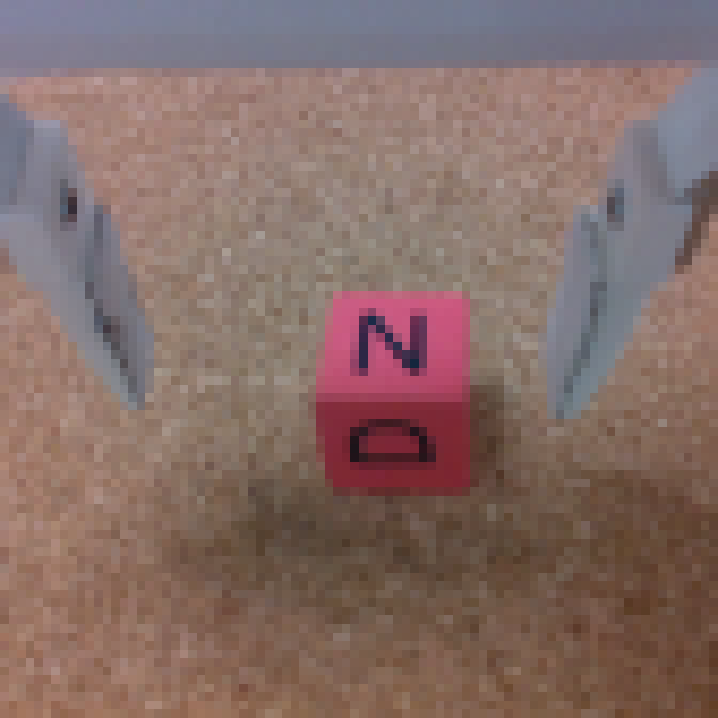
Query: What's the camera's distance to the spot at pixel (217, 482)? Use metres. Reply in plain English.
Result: Estimated at 0.230 metres.
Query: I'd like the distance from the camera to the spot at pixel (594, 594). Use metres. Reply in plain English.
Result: 0.200 metres.
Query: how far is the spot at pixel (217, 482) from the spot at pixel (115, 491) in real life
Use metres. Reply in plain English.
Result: I get 0.026 metres.
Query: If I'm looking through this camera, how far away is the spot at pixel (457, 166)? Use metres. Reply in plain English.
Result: Somewhere near 0.318 metres.
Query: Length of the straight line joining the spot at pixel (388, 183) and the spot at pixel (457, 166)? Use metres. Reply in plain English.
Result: My estimate is 0.025 metres.
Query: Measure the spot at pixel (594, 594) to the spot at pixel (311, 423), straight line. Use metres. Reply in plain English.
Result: My estimate is 0.085 metres.
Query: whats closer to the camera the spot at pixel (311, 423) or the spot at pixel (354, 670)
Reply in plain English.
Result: Closer: the spot at pixel (354, 670)
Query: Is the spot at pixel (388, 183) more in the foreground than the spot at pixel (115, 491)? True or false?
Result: False
